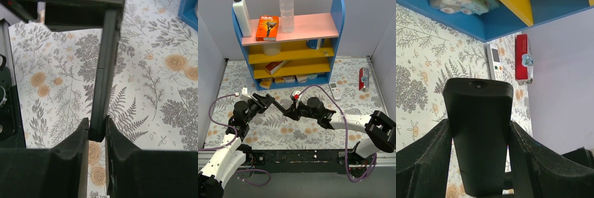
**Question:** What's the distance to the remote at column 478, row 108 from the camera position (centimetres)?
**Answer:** 11.7 cm

